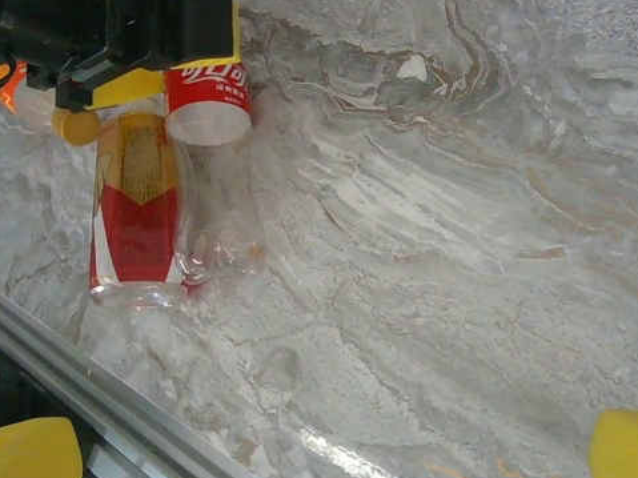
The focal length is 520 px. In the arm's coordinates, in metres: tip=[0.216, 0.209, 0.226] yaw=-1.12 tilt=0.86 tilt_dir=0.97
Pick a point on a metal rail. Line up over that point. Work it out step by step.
Metal rail: pixel (169, 457)
Spot straight below the gripper: (540, 404)
Gap right in the picture ~ -0.269 m
Gap up in the picture ~ -0.037 m
Picture right, in the arm's axes = (cos(yaw), sin(yaw)) = (cos(-1.12), sin(-1.12)) = (0.436, -0.900)
Picture up, in the arm's axes = (-sin(yaw), cos(yaw)) = (0.900, 0.436)
Move = gap right * picture right + gap up * picture up = -0.269 * (0.436, -0.900) + (-0.037) * (0.900, 0.436) = (-0.151, 0.226) m
Target = tip + move = (0.216, 0.209) + (-0.151, 0.226) = (0.065, 0.435) m
Distance to move = sqrt((-0.151)**2 + 0.226**2) = 0.272 m
Lined up before moving (within 0.02 m)? 0.272 >= 0.02, so no
